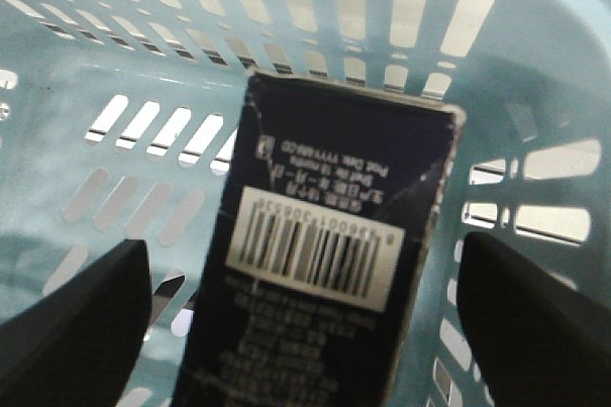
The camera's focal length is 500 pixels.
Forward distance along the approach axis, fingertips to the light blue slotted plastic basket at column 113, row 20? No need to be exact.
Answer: It's 12 cm.
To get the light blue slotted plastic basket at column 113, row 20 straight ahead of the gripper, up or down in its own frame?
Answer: Shift up.
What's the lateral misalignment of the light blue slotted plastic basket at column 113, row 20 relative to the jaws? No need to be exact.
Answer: My estimate is 8 cm left.
